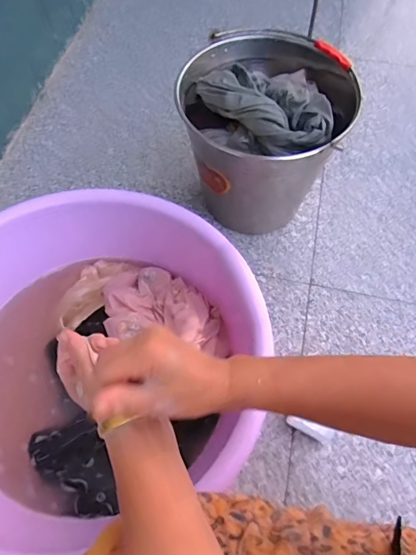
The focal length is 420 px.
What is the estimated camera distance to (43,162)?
1.026m

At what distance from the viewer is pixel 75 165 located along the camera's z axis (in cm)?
102.3

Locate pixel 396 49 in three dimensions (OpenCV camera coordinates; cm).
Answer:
(55.4, -67.0, 122.9)

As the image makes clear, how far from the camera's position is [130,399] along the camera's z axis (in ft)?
1.007

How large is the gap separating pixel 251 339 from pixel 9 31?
925mm

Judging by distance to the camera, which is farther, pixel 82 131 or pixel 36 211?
pixel 82 131

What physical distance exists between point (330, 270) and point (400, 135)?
1.475 feet

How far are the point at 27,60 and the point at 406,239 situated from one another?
1026 mm

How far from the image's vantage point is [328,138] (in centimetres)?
71.9

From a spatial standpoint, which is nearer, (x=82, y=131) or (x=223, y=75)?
(x=223, y=75)

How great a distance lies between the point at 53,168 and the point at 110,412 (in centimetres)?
86.2

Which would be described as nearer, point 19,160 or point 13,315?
point 13,315

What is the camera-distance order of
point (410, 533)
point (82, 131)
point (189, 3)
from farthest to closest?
point (189, 3), point (82, 131), point (410, 533)

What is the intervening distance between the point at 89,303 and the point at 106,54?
79.8cm

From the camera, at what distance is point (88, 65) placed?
3.874ft

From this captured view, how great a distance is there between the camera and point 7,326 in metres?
0.754

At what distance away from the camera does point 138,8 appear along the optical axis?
1.296 m

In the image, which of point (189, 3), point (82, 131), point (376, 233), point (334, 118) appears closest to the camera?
point (334, 118)

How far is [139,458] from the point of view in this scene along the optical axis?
0.327 meters

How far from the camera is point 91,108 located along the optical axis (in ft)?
3.656

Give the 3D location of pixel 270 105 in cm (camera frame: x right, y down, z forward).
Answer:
(10.8, -29.6, 72.2)

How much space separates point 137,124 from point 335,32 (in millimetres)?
669

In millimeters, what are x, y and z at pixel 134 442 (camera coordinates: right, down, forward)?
(-59, 132, 336)
